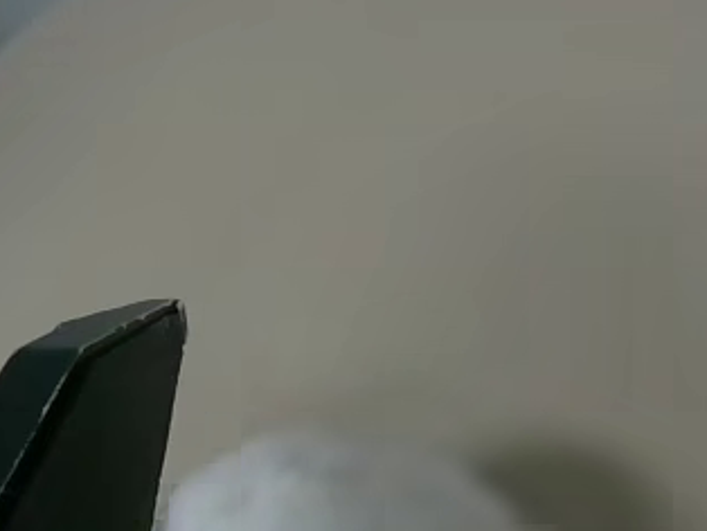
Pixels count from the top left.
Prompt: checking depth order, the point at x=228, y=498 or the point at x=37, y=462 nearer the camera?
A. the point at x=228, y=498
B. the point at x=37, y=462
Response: B

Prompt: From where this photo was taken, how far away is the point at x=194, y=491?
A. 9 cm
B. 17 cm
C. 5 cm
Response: B

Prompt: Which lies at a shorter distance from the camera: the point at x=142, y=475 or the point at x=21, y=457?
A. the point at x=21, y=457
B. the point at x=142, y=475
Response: A

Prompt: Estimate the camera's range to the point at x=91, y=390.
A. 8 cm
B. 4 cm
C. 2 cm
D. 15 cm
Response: A

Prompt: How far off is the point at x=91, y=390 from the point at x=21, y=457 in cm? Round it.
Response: 1 cm

